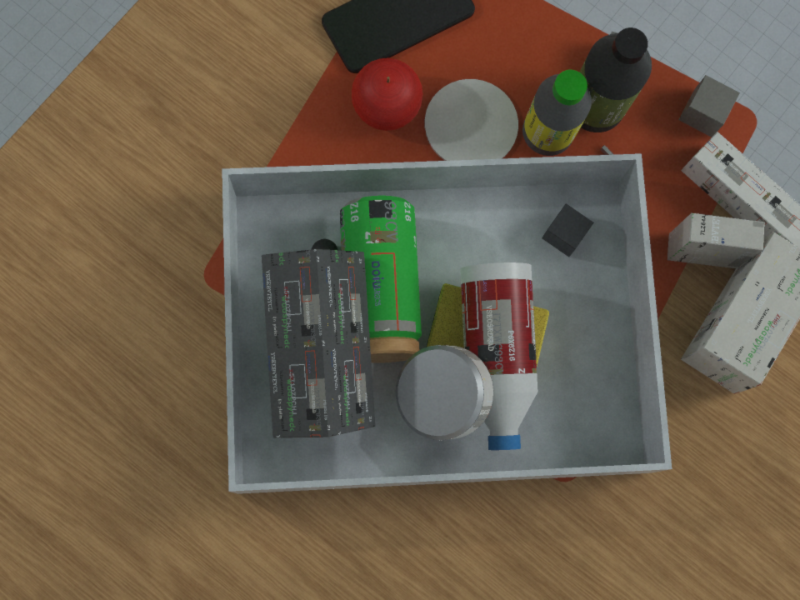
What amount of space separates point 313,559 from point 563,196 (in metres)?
0.437

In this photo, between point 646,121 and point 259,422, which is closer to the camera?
point 259,422

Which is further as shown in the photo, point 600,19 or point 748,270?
point 600,19

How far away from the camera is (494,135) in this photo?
45.43 inches

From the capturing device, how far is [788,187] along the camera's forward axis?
2.061 m

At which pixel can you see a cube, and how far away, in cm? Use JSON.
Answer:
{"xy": [709, 106], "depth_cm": 113.2}

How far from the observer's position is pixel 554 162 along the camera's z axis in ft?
3.531

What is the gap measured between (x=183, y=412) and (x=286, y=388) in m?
0.157

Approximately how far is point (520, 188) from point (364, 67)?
0.199 meters

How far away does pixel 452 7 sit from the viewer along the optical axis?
1.175m

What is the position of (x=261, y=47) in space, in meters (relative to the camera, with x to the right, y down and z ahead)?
(-0.144, -0.262, 1.168)

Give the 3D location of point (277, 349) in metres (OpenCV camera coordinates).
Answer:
(-0.108, 0.043, 0.987)

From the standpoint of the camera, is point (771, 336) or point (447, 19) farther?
point (447, 19)

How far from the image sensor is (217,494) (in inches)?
42.40

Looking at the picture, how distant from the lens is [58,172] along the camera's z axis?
3.718ft

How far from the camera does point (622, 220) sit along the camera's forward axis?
1.140 metres

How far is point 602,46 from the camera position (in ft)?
3.452

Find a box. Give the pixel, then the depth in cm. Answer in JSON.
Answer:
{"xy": [317, 342], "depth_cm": 96.7}

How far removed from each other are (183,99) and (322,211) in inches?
7.30
